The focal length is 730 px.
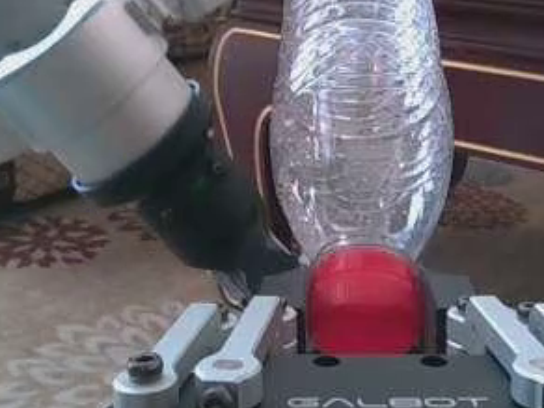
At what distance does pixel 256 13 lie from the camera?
3.119ft

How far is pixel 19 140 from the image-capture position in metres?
0.290

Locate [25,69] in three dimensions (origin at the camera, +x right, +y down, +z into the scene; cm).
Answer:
(-9.0, -4.9, 26.9)

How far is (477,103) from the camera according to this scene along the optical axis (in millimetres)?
808

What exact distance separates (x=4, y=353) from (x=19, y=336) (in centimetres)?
4.2

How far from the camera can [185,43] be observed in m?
1.489

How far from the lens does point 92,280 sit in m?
1.168

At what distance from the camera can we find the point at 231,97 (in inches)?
39.91

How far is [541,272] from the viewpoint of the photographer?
1.265 metres

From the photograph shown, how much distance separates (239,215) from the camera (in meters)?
0.322

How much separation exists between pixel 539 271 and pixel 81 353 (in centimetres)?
77.5

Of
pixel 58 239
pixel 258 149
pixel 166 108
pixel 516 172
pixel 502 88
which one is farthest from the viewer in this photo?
pixel 516 172

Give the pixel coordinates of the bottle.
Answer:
(358, 92)

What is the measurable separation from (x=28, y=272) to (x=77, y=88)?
964 millimetres

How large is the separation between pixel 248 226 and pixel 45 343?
29.15 inches

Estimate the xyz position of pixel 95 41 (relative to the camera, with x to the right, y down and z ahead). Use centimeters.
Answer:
(-6.5, -6.1, 27.3)

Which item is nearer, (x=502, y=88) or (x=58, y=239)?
(x=502, y=88)

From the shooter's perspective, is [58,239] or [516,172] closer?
[58,239]
